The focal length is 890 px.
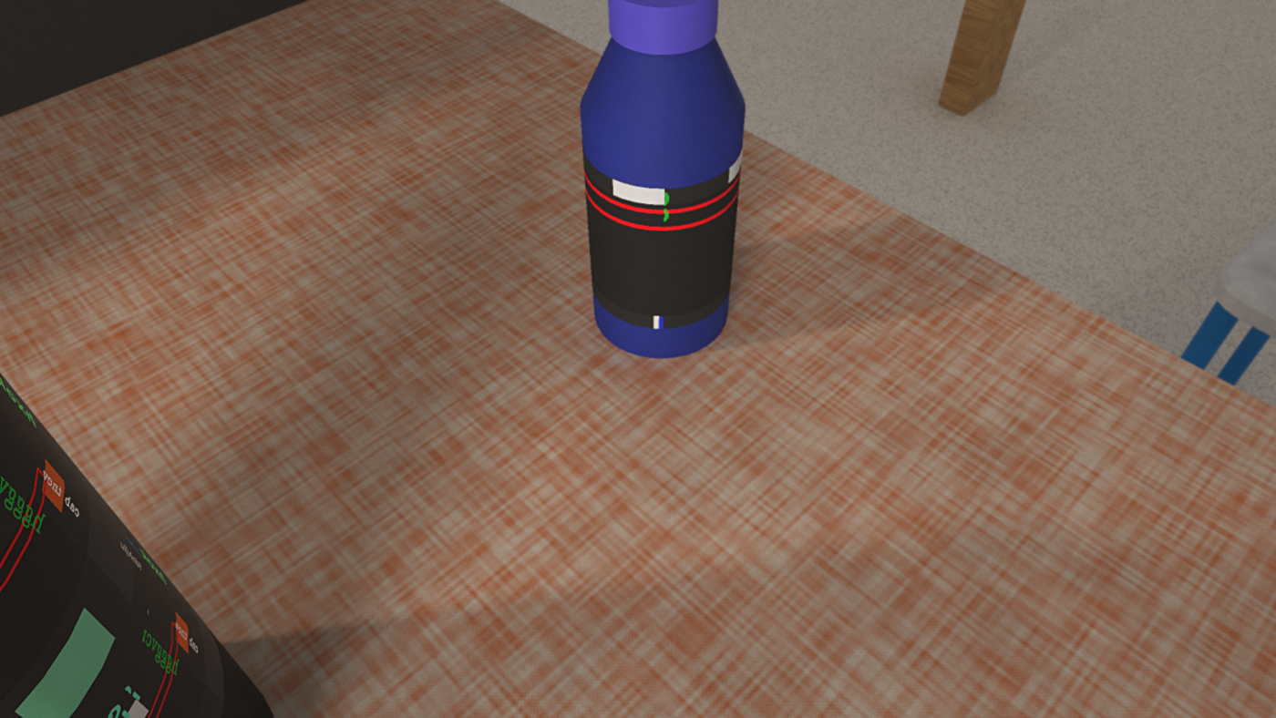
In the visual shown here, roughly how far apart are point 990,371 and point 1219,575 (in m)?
0.089

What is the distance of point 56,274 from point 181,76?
147mm

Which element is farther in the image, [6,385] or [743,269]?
[743,269]

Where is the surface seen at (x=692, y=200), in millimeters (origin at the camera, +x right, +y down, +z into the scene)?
(16, -47, 262)

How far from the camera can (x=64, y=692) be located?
0.458ft

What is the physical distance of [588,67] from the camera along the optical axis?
0.444 m

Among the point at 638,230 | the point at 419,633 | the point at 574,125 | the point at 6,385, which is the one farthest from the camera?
the point at 574,125

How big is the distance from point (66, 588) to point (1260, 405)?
0.333 meters

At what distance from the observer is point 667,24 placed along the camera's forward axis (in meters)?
0.230

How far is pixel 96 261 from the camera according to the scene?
0.350m

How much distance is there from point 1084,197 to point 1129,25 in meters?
0.778

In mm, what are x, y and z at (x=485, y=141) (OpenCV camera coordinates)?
(-69, -98, 402)

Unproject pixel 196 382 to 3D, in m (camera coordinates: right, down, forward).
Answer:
(-0.152, 0.008, 0.306)

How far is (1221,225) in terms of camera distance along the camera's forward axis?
1.719 m

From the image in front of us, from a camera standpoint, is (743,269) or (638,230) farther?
(743,269)

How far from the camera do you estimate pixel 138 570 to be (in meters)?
0.164

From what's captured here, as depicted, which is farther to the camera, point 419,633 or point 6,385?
point 419,633

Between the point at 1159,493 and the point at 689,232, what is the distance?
0.163m

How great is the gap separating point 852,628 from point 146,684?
169 mm

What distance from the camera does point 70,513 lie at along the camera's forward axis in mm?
143

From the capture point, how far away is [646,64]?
9.45 inches

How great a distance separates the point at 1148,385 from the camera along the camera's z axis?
300 millimetres

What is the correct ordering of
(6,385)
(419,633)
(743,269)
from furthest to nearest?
(743,269) > (419,633) > (6,385)
